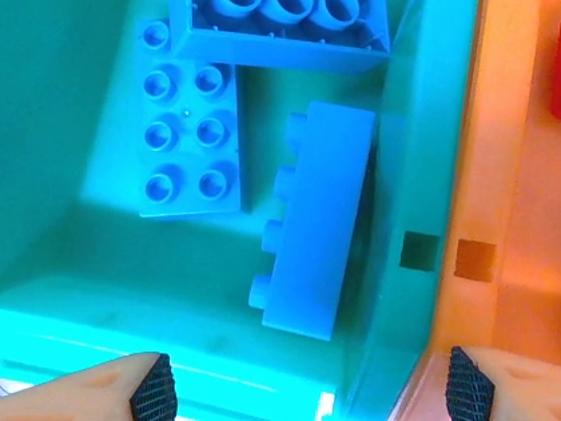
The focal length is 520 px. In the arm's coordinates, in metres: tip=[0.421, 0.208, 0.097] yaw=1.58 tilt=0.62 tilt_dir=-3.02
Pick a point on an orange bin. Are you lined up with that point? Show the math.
Orange bin: at (517, 120)
Spot straight below the gripper: (324, 337)
Error right in the image ≈ 0.039 m
Error up in the image ≈ 0.046 m
Image right, in the arm's axes = (cos(yaw), sin(yaw)) = (cos(1.58), sin(1.58)) = (-0.009, 1.000)
Image up, in the arm's axes = (-sin(yaw), cos(yaw)) = (-1.000, -0.009)
Move = error right × image right + error up × image up = 0.039 × (-0.009, 1.000) + 0.046 × (-1.000, -0.009) = (-0.046, 0.039) m
Target = tip + move = (0.421, 0.208) + (-0.046, 0.039) = (0.375, 0.247) m
Distance to move = √((-0.046)² + 0.039²) = 0.060 m
Lined up (within 0.02 m)? 0.060 ≥ 0.02, so no
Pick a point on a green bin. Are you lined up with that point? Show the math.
Green bin: at (8, 120)
Spot straight below the gripper: (324, 337)
Error right in the image ≈ -0.082 m
Error up in the image ≈ 0.059 m
Image right, in the arm's axes = (cos(yaw), sin(yaw)) = (cos(1.58), sin(1.58)) = (-0.009, 1.000)
Image up, in the arm's axes = (-sin(yaw), cos(yaw)) = (-1.000, -0.009)
Move = error right × image right + error up × image up = -0.082 × (-0.009, 1.000) + 0.059 × (-1.000, -0.009) = (-0.058, -0.083) m
Target = tip + move = (0.421, 0.208) + (-0.058, -0.083) = (0.363, 0.125) m
Distance to move = √((-0.058)² + (-0.083)²) = 0.101 m
Lined up (within 0.02 m)? 0.101 ≥ 0.02, so no
